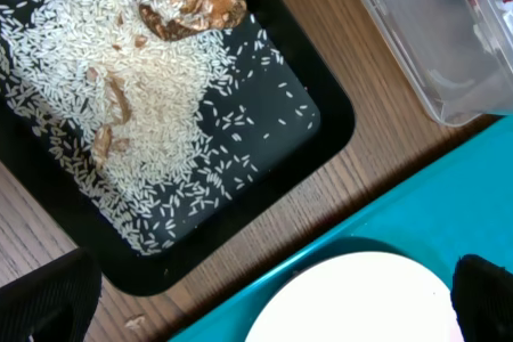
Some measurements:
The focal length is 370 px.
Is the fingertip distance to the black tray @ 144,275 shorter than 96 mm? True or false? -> false
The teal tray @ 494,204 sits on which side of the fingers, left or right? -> Right, that's it.
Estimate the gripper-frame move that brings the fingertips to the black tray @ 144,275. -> It's 87 mm left, 114 mm down and 105 mm forward in the gripper's frame.
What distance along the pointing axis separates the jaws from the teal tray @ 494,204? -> Something like 189 mm.
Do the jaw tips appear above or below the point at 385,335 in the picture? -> The jaw tips appear above the point at 385,335 in the picture.
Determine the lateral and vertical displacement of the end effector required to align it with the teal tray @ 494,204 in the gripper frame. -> In the gripper's frame, pointing the fingers straight at the teal tray @ 494,204 calls for a shift of 186 mm right and 118 mm down.
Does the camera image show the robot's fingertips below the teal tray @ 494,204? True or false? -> True.
